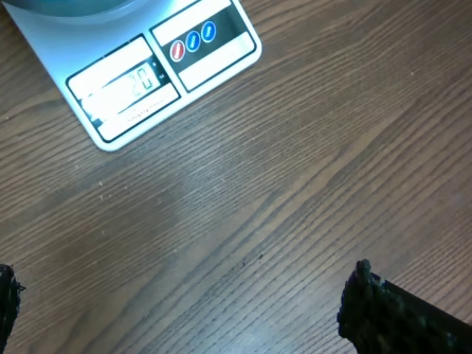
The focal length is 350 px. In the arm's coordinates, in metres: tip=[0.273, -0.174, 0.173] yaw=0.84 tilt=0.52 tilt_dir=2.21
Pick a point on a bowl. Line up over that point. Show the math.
Bowl: pixel (75, 4)
Going straight down, the gripper lands at: (159, 217)
Error right in the picture ≈ -0.054 m
Error up in the picture ≈ 0.134 m
Picture right, in the arm's axes = (cos(yaw), sin(yaw)) = (cos(0.84), sin(0.84)) = (0.667, 0.745)
Picture up, in the arm's axes = (-sin(yaw), cos(yaw)) = (-0.745, 0.667)
Move = error right · picture right + error up · picture up = -0.054 · (0.667, 0.745) + 0.134 · (-0.745, 0.667) = (-0.136, 0.049) m
Target = tip + move = (0.273, -0.174) + (-0.136, 0.049) = (0.137, -0.125) m
Distance to move = √((-0.136)² + 0.049²) = 0.145 m
Lined up already (within 0.02 m)? 0.145 ≥ 0.02, so no
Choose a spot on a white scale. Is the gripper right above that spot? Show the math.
White scale: pixel (134, 58)
Going straight down, the gripper lands at: (159, 217)
Error right in the picture ≈ -0.020 m
Error up in the picture ≈ 0.120 m
Picture right, in the arm's axes = (cos(yaw), sin(yaw)) = (cos(0.84), sin(0.84)) = (0.667, 0.745)
Picture up, in the arm's axes = (-sin(yaw), cos(yaw)) = (-0.745, 0.667)
Move = error right · picture right + error up · picture up = -0.020 · (0.667, 0.745) + 0.120 · (-0.745, 0.667) = (-0.103, 0.065) m
Target = tip + move = (0.273, -0.174) + (-0.103, 0.065) = (0.170, -0.109) m
Distance to move = √((-0.103)² + 0.065²) = 0.122 m
Lined up (within 0.02 m)? 0.122 ≥ 0.02, so no
